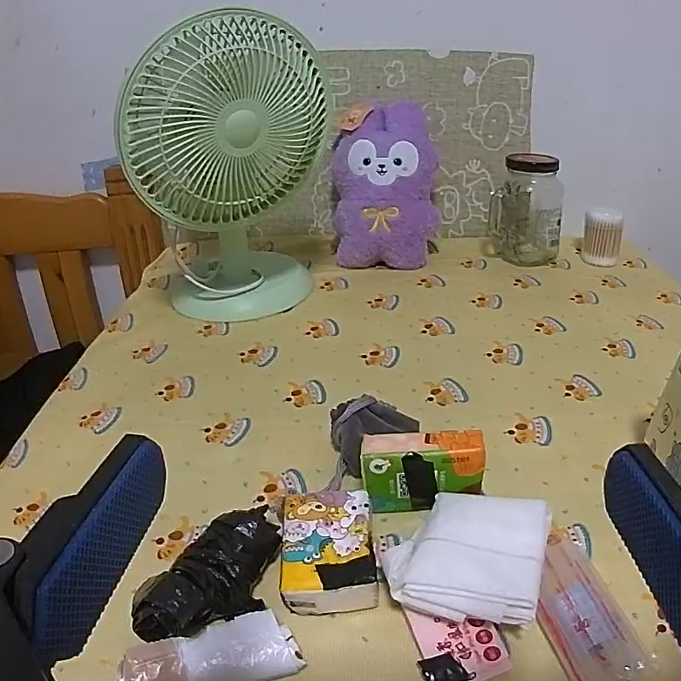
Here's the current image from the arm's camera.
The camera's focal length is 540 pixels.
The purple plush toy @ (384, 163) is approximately twelve centimetres in width.
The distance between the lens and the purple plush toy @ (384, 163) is sixty-seven centimetres.
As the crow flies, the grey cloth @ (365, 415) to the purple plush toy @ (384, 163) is forty centimetres.
